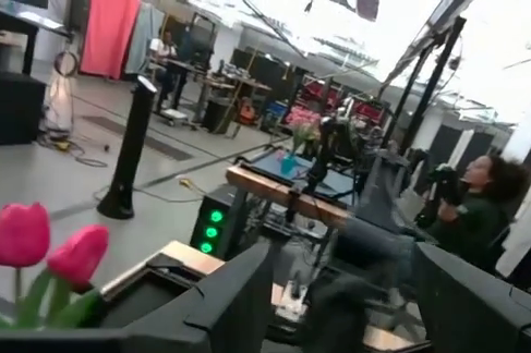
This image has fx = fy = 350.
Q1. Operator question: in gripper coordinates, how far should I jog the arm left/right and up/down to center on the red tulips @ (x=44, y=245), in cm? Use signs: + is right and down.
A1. [-21.5, 6.8]

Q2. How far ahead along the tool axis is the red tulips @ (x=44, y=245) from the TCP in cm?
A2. 13.9

